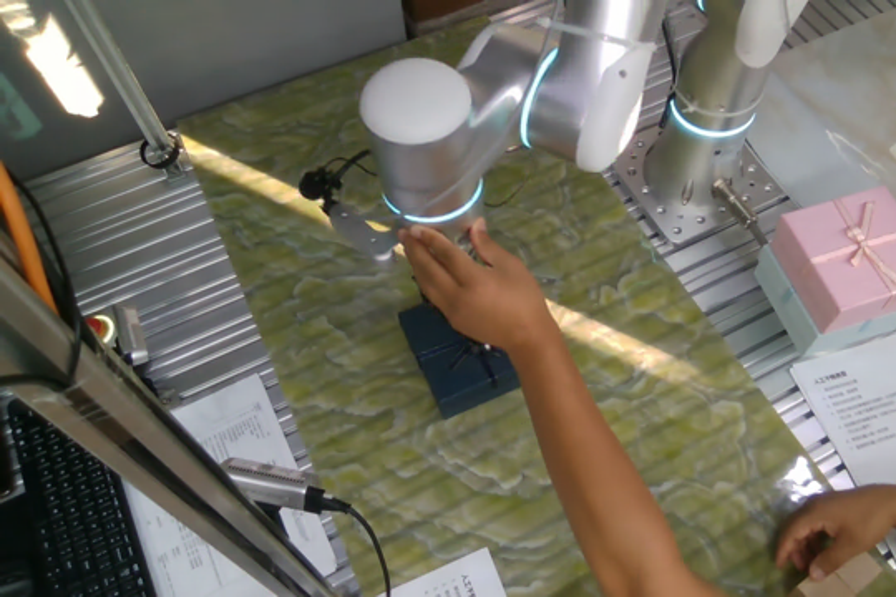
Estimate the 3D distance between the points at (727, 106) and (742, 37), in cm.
12.8
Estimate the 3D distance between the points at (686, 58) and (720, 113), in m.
0.09
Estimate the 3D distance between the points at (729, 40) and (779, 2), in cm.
8.0
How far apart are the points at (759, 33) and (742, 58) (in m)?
0.05
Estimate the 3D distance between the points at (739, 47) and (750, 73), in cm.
5.7
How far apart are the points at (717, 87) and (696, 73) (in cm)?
3.5
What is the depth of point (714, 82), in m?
1.03
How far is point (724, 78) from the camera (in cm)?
102.4
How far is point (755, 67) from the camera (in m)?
1.01
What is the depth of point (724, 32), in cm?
96.8
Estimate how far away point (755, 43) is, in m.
0.96
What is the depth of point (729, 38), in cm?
97.0
